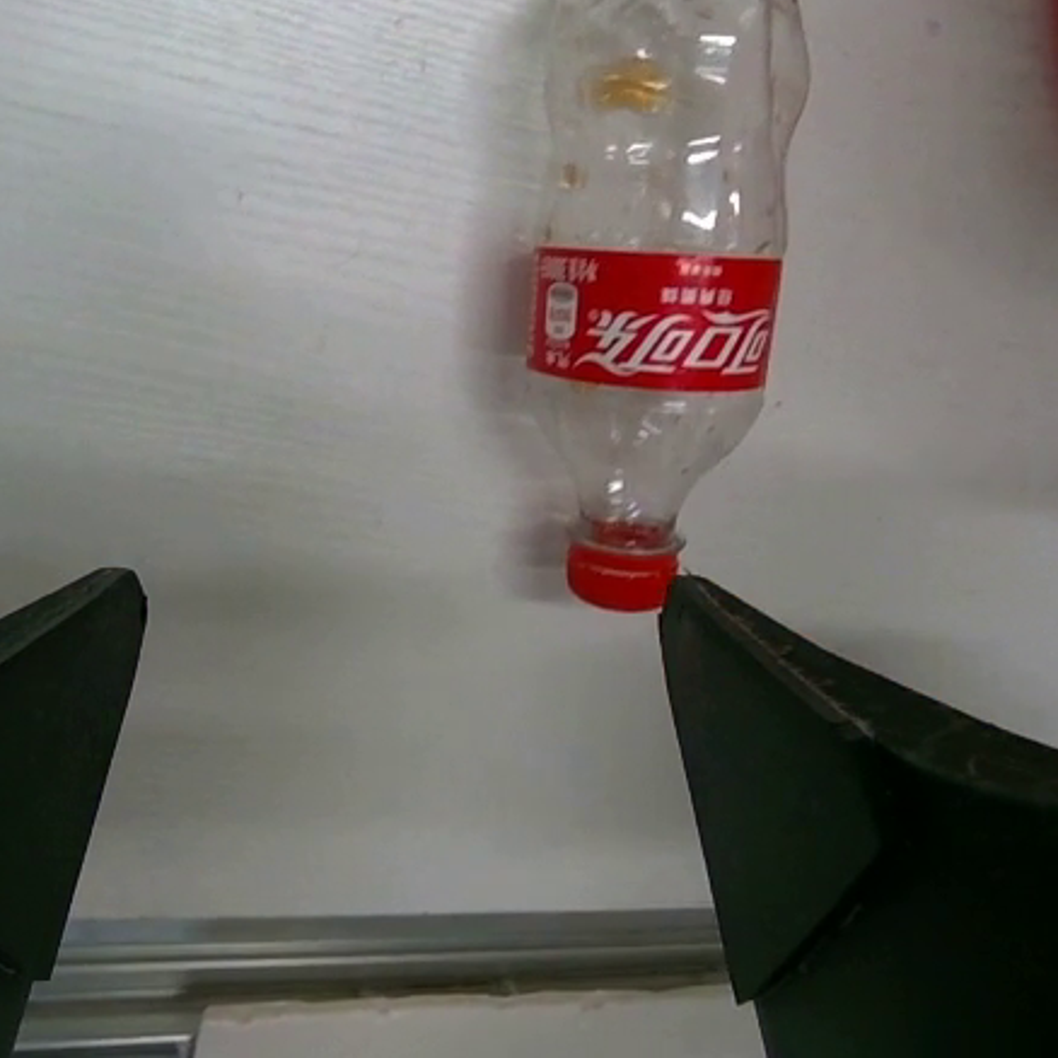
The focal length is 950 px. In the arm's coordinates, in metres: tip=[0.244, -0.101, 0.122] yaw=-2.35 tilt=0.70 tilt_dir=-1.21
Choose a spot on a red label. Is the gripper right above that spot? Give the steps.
Red label: at (624, 320)
Where the gripper would land: (276, 449)
Gap right in the picture ≈ 0.071 m
Gap up in the picture ≈ 0.036 m
Picture right, in the arm's axes = (cos(yaw), sin(yaw)) = (cos(-2.35), sin(-2.35)) = (-0.703, -0.711)
Picture up, in the arm's axes = (-sin(yaw), cos(yaw)) = (0.711, -0.703)
Move = gap right × picture right + gap up × picture up = 0.071 × (-0.703, -0.711) + 0.036 × (0.711, -0.703) = (-0.024, -0.076) m
Goal = tip + move = (0.244, -0.101) + (-0.024, -0.076) = (0.220, -0.177) m
Distance to move = √((-0.024)² + (-0.076)²) = 0.080 m
Lined up (within 0.02 m)? 0.080 ≥ 0.02, so no
